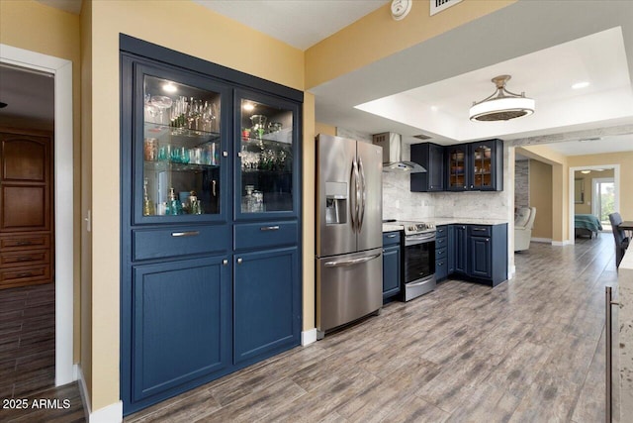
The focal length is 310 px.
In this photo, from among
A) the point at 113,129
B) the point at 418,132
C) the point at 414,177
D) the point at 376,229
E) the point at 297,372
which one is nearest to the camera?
the point at 113,129

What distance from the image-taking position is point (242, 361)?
2.31m

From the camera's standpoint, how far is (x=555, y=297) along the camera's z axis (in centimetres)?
400

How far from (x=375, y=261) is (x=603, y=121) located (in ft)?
10.7

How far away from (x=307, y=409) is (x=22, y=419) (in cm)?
165

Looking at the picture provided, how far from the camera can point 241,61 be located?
2.29 metres

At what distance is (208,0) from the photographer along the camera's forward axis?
2.01 metres

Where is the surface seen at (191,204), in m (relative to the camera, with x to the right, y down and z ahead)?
(-0.86, -0.05, 2.15)

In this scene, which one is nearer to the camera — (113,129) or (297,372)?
(113,129)

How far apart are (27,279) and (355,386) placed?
5232 millimetres

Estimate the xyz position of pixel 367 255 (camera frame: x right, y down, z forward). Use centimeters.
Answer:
(52, 45, 321)

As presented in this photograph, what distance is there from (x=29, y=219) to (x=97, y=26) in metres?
4.54

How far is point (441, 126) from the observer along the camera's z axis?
4.58 metres

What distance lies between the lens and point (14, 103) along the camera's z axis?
13.0 feet

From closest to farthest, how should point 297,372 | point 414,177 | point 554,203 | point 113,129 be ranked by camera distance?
point 113,129 < point 297,372 < point 414,177 < point 554,203

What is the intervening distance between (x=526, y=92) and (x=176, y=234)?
4.19 meters

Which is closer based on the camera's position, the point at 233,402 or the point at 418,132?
the point at 233,402

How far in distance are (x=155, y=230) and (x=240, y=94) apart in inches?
44.6

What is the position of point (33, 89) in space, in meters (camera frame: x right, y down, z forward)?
(-3.18, -1.36, 3.50)

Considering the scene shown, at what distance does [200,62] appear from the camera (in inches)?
82.0

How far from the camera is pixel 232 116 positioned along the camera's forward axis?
2250 mm

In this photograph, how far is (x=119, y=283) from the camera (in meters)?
1.77

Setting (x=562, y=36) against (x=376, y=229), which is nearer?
(x=562, y=36)
